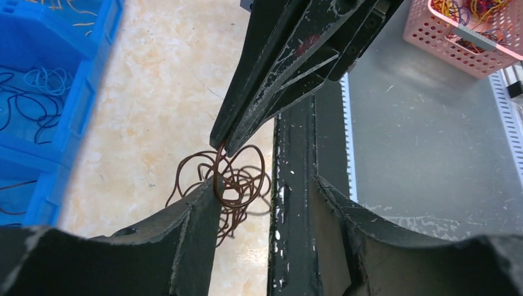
1. What distance lies between the blue bin at column 55, row 39 and the tips of the gripper (metres)? Number only.
0.331
